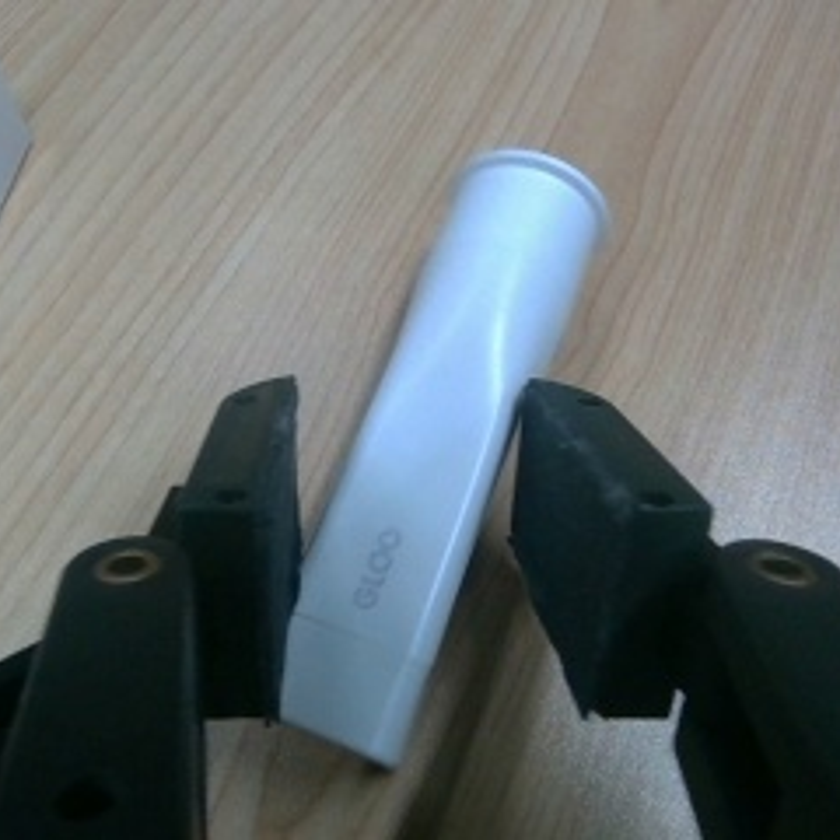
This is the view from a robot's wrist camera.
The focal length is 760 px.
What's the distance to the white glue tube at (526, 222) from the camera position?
I'd estimate 11cm.
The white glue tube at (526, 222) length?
Roughly 9cm at its longest.
